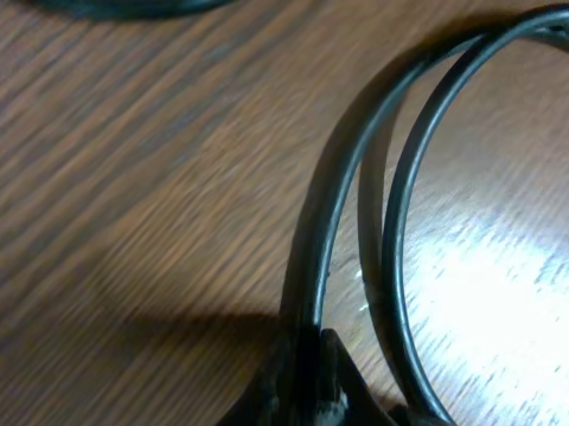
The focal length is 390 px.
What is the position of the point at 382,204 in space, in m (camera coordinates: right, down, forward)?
(0.028, -0.002, 0.107)

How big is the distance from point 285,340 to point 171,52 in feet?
0.251

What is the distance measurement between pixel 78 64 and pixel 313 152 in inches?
2.43

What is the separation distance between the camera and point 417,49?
0.362ft

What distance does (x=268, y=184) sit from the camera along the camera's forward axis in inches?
4.05

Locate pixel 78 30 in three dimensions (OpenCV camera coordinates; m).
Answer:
(-0.050, -0.045, 0.097)

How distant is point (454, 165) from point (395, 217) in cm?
2.7

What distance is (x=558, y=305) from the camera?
115 millimetres

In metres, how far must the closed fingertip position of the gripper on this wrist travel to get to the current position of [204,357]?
0.027

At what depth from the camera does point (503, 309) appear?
0.112 metres

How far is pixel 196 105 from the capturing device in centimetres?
10.1

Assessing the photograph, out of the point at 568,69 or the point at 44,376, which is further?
the point at 568,69

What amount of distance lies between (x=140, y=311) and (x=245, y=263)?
28mm

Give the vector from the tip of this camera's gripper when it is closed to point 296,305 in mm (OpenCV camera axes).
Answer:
(-3, -10, 7)

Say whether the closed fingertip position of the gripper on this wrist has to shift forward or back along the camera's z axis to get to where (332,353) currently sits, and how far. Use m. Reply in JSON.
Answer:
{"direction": "back", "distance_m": 0.018}

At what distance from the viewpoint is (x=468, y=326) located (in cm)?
11.0

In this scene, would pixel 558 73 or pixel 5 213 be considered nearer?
pixel 5 213

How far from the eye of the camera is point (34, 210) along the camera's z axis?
0.095 metres

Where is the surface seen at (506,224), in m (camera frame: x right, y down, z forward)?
(0.068, 0.003, 0.113)

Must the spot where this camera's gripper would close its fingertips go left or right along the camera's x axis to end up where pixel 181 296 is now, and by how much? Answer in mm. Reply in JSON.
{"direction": "left", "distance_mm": 32}

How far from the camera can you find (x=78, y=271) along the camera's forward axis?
0.096m

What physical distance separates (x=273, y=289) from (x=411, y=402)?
0.169ft

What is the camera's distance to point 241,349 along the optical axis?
101 mm
